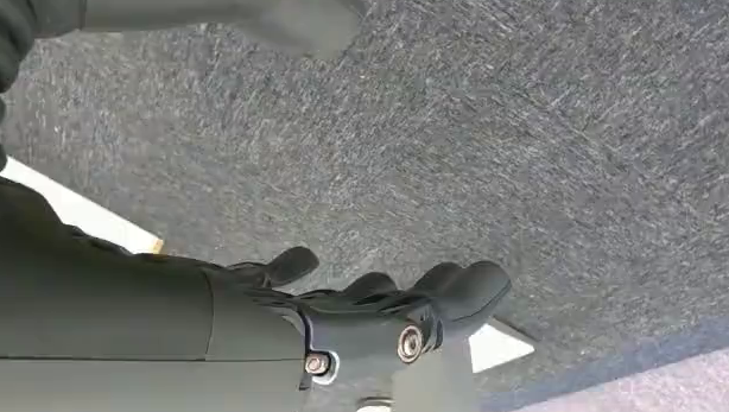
depth of the spot at pixel [604, 146]
Report lengths in inches. No need to be exact. Digits only.
32
What's the camera depth reading for the spot at pixel [537, 17] (inches)? No need to be exact. Digits only.
27
Estimate the distance between the camera and the spot at pixel [306, 157]. Report lengths in inches. No need to be exact. Digits only.
40
distance from camera to the spot at pixel [677, 309] (inches)? No need to be exact. Digits only.
40
Need depth of the spot at pixel [379, 411] from the camera. Report lengths in inches. No need to be exact. Digits only.
73
What's the 3D distance the spot at pixel [306, 157] to the spot at pixel [379, 411] (inches)? No need to be exact. Digits only.
47
How far does the camera sit from the spot at pixel [688, 395] (inches)? No need to be exact. Digits only.
49
